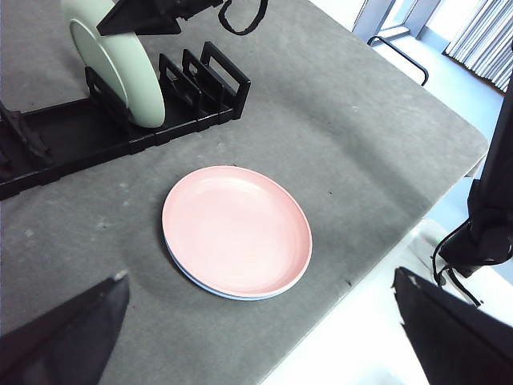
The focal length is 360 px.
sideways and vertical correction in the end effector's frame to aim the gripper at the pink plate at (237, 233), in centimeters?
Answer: It's 3.5 cm to the left and 15.3 cm down.
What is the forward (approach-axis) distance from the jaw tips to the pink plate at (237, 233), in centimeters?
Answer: 33.8 cm in the pointing direction.
